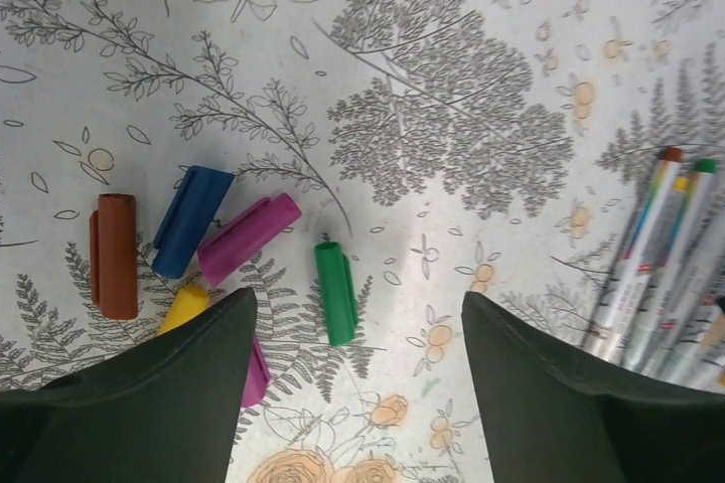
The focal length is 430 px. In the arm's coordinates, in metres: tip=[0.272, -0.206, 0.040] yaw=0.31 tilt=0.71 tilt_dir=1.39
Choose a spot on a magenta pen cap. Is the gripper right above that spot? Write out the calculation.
Magenta pen cap: pixel (255, 226)
Spot straight below the gripper: (340, 279)
Gap right in the picture ≈ -0.031 m
Gap up in the picture ≈ 0.024 m
Picture right, in the arm's axes = (cos(yaw), sin(yaw)) = (cos(0.31), sin(0.31)) = (0.952, 0.305)
Picture up, in the arm's axes = (-sin(yaw), cos(yaw)) = (-0.305, 0.952)
Move = gap right × picture right + gap up × picture up = -0.031 × (0.952, 0.305) + 0.024 × (-0.305, 0.952) = (-0.037, 0.013) m
Target = tip + move = (0.272, -0.206) + (-0.037, 0.013) = (0.235, -0.193) m
Distance to move = √((-0.037)² + 0.013²) = 0.039 m
Lined up (within 0.02 m)? 0.039 ≥ 0.02, so no
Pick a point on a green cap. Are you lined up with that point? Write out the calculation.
Green cap: pixel (332, 262)
Spot straight below the gripper: (340, 279)
Gap right in the picture ≈ -0.003 m
Gap up in the picture ≈ 0.007 m
Picture right, in the arm's axes = (cos(yaw), sin(yaw)) = (cos(0.31), sin(0.31)) = (0.952, 0.305)
Picture up, in the arm's axes = (-sin(yaw), cos(yaw)) = (-0.305, 0.952)
Move = gap right × picture right + gap up × picture up = -0.003 × (0.952, 0.305) + 0.007 × (-0.305, 0.952) = (-0.005, 0.006) m
Target = tip + move = (0.272, -0.206) + (-0.005, 0.006) = (0.267, -0.200) m
Distance to move = √((-0.005)² + 0.006²) = 0.008 m
Lined up (within 0.02 m)? 0.008 < 0.02, so yes
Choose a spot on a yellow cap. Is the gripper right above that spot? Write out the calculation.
Yellow cap: pixel (192, 297)
Spot straight below the gripper: (340, 279)
Gap right in the picture ≈ -0.055 m
Gap up in the picture ≈ 0.000 m
Picture right, in the arm's axes = (cos(yaw), sin(yaw)) = (cos(0.31), sin(0.31)) = (0.952, 0.305)
Picture up, in the arm's axes = (-sin(yaw), cos(yaw)) = (-0.305, 0.952)
Move = gap right × picture right + gap up × picture up = -0.055 × (0.952, 0.305) + 0.000 × (-0.305, 0.952) = (-0.052, -0.017) m
Target = tip + move = (0.272, -0.206) + (-0.052, -0.017) = (0.220, -0.223) m
Distance to move = √((-0.052)² + (-0.017)²) = 0.055 m
Lined up (within 0.02 m)? 0.055 ≥ 0.02, so no
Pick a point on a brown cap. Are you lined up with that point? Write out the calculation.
Brown cap: pixel (113, 218)
Spot straight below the gripper: (340, 279)
Gap right in the picture ≈ -0.076 m
Gap up in the picture ≈ 0.029 m
Picture right, in the arm's axes = (cos(yaw), sin(yaw)) = (cos(0.31), sin(0.31)) = (0.952, 0.305)
Picture up, in the arm's axes = (-sin(yaw), cos(yaw)) = (-0.305, 0.952)
Move = gap right × picture right + gap up × picture up = -0.076 × (0.952, 0.305) + 0.029 × (-0.305, 0.952) = (-0.081, 0.004) m
Target = tip + move = (0.272, -0.206) + (-0.081, 0.004) = (0.191, -0.202) m
Distance to move = √((-0.081)² + 0.004²) = 0.081 m
Lined up (within 0.02 m)? 0.081 ≥ 0.02, so no
